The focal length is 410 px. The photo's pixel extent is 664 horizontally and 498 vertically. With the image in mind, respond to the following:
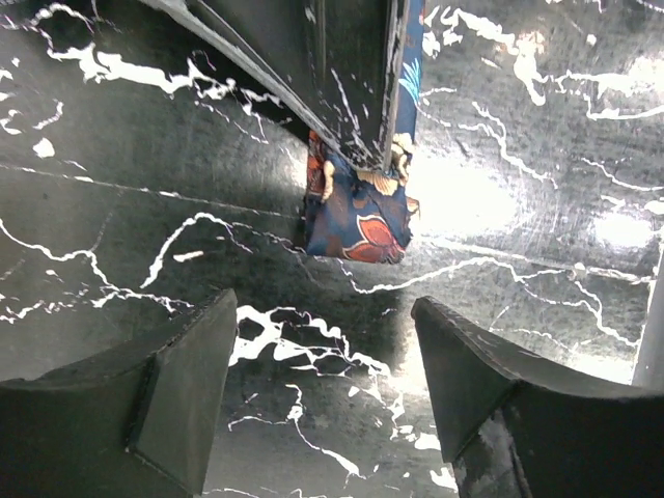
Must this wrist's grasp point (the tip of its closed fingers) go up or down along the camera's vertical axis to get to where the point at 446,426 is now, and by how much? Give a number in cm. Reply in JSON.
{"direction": "down", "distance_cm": 2.9}

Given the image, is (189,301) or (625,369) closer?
(189,301)

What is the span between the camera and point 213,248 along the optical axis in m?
0.16

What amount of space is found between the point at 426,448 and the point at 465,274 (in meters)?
0.08

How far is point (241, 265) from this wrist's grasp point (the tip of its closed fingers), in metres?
0.04

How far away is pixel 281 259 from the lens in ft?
0.53

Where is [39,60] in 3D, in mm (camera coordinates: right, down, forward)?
(-106, -70, 145)

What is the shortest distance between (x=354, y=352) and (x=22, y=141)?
14.9 centimetres

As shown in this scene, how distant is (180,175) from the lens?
15.4 centimetres

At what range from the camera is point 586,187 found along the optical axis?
0.17m

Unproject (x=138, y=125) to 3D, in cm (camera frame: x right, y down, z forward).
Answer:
(-7.3, -4.8, 15.0)

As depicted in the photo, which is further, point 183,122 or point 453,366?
point 183,122

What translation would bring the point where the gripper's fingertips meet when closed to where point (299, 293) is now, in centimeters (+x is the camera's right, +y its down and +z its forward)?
(-1.2, -0.3, 1.3)

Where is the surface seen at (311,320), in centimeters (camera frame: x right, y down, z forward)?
(-0.9, 2.7, 16.4)

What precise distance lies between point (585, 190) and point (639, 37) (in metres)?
0.07

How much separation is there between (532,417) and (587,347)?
0.455 feet

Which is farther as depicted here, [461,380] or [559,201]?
[559,201]

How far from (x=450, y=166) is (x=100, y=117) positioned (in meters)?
0.14

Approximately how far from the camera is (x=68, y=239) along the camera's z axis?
152mm

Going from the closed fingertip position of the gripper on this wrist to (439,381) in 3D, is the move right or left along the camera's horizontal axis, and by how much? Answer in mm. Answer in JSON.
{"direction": "right", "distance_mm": 33}

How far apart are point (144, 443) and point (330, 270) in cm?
9.9

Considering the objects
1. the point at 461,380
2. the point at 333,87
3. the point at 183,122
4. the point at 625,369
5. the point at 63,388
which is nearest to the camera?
the point at 63,388

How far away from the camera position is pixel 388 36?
0.10 metres

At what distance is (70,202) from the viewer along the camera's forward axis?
0.496ft

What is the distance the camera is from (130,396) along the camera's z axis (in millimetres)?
68

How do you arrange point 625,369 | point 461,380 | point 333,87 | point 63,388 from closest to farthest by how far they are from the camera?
point 63,388 → point 461,380 → point 333,87 → point 625,369

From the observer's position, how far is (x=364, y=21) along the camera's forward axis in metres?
0.10
